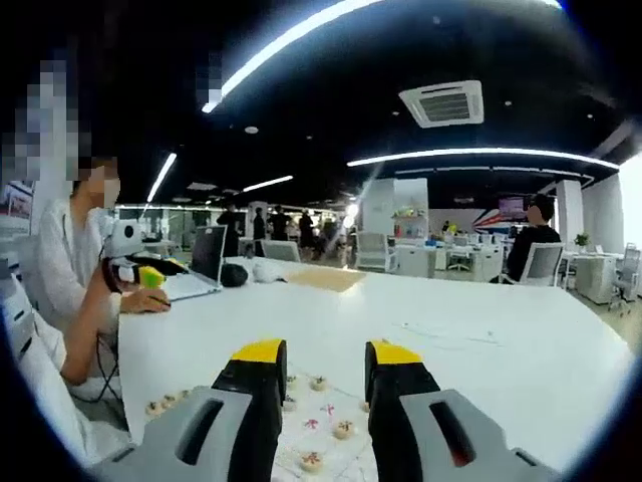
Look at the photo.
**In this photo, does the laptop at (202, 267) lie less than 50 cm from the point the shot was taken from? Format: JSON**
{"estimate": false}

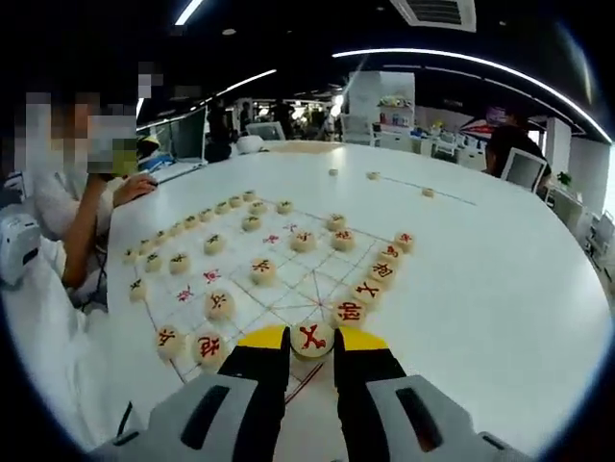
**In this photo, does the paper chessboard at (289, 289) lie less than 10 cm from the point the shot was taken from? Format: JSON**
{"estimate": false}

